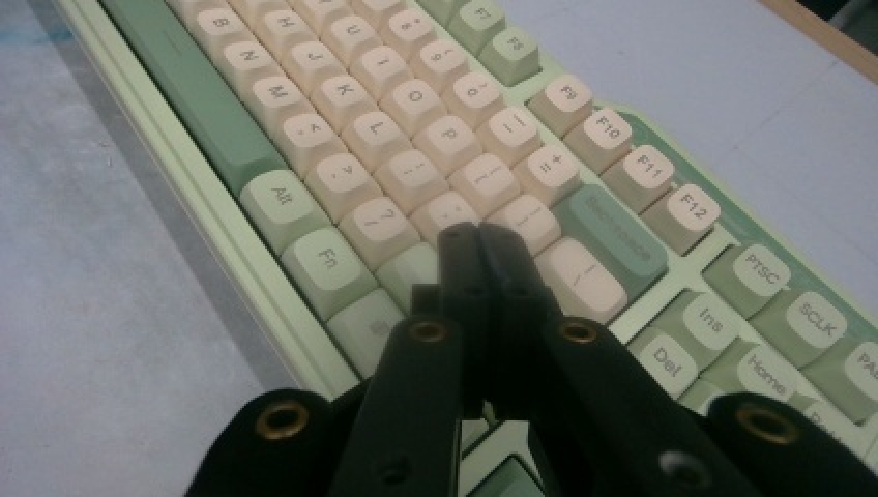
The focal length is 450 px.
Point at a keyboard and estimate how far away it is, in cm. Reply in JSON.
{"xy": [355, 123], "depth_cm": 14.3}
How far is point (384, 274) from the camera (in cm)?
12.3
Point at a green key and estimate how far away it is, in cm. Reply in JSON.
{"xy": [595, 220], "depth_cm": 13.7}
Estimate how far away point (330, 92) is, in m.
0.147
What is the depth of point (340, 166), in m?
0.133
